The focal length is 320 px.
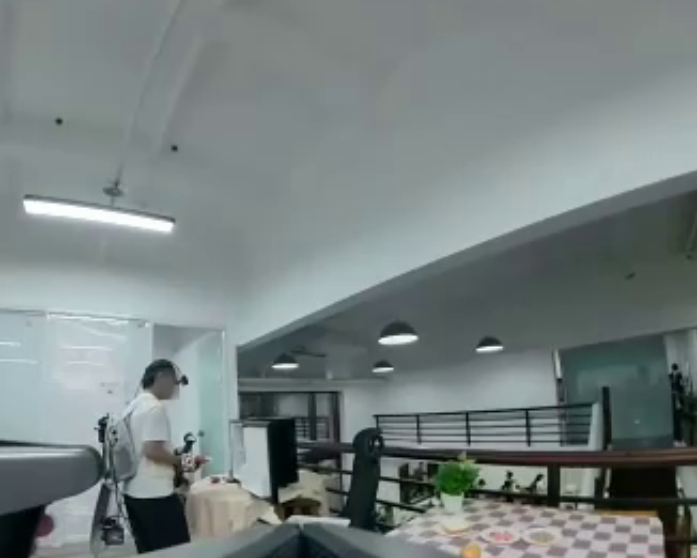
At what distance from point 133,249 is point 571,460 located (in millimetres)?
4412

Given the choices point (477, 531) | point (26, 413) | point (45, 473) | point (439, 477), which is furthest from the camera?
point (26, 413)

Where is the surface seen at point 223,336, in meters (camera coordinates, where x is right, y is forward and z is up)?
(-1.552, 3.784, -0.673)

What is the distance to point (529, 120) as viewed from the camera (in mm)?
1804

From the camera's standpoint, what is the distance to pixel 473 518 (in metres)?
1.150

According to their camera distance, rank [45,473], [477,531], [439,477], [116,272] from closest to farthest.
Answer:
[45,473]
[477,531]
[439,477]
[116,272]

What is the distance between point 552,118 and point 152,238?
3995 millimetres

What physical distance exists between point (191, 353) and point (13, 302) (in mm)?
2279

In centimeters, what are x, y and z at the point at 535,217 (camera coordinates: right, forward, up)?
(98.3, 167.9, 36.2)

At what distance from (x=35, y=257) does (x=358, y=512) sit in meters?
4.017

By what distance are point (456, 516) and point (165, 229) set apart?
3003 millimetres

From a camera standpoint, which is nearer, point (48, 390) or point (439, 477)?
point (439, 477)

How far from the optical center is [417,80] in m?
2.500

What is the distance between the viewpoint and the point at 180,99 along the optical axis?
8.203 feet

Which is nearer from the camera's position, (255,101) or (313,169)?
(255,101)

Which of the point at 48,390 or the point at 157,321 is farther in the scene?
the point at 157,321

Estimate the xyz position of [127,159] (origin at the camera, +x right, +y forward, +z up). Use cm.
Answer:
(-213.2, 285.5, 132.7)

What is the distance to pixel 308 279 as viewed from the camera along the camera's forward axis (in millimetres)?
3080

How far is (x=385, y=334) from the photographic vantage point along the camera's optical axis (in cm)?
428.9

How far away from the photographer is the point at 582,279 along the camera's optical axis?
18.671 feet

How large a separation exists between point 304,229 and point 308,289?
2.125ft

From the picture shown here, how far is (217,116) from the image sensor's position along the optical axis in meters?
2.756

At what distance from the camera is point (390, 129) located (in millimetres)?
2646
